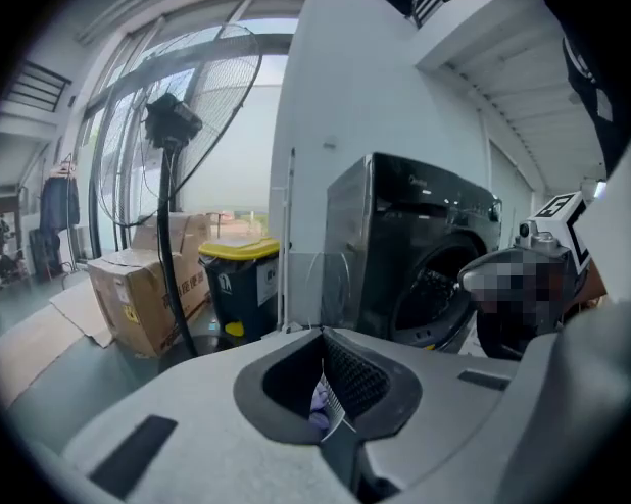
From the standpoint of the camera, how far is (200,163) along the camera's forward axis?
1.072 meters

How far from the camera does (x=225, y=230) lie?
110.4cm

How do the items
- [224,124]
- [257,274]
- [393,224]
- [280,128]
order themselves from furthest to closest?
[224,124] > [280,128] > [257,274] > [393,224]

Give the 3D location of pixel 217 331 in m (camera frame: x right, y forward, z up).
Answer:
(-0.606, 0.807, -0.492)

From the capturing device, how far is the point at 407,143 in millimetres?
964

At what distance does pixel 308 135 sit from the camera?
88.2cm

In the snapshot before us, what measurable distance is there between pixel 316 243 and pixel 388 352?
98.8cm

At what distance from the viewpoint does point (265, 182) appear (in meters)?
1.178

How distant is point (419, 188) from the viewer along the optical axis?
0.280 metres

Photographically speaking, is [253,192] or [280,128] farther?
[253,192]

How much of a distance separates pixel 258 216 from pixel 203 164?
0.715 m

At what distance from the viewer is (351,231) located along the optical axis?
0.395 m

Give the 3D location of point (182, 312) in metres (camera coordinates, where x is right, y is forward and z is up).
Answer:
(-0.543, 0.492, -0.248)

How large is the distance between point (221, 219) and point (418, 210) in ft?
3.996

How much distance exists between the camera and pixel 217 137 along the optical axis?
103.0cm

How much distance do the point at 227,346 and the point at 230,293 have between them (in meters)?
0.317

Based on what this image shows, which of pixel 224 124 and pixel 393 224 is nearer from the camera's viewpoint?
pixel 393 224

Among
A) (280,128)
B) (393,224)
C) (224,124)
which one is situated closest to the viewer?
(393,224)

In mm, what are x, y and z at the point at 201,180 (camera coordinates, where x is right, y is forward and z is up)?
(-1002, 1109, 633)

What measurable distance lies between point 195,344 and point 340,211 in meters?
1.026

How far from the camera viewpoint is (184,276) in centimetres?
76.1

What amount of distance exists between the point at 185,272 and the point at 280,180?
2.713ft
